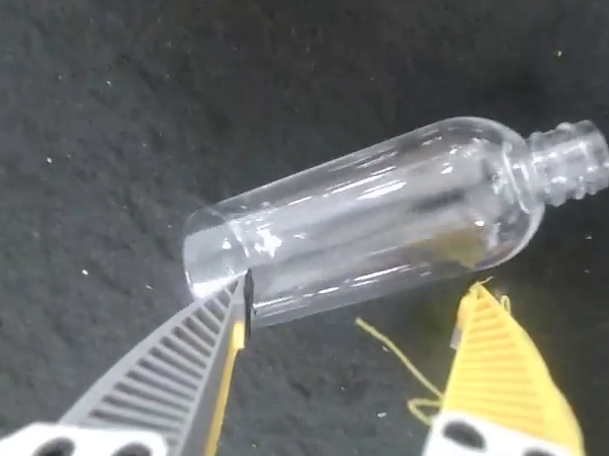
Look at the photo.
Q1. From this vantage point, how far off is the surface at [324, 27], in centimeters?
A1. About 14.2 cm from the camera.

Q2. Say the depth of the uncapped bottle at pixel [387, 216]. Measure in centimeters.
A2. 12.2 cm from the camera.

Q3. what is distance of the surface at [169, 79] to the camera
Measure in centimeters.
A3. That's 15.4 cm.

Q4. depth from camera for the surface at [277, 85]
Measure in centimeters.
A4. Somewhere near 15.0 cm.

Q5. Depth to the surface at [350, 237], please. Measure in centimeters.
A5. Maybe 12.3 cm.

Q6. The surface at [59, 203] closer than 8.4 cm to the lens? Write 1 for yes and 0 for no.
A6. 0

